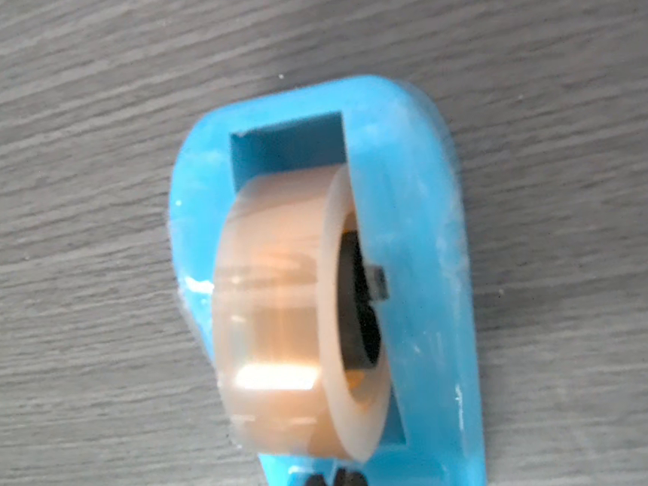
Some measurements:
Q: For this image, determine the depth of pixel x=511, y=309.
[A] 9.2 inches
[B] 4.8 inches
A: [B]
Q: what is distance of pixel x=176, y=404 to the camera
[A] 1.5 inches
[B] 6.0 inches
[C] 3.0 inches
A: [B]
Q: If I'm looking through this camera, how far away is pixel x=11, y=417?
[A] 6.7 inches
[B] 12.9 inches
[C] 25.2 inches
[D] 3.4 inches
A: [A]
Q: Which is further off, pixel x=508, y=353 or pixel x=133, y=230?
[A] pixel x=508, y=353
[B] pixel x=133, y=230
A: [B]
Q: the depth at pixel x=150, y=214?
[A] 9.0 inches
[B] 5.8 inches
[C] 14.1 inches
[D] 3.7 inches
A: [B]
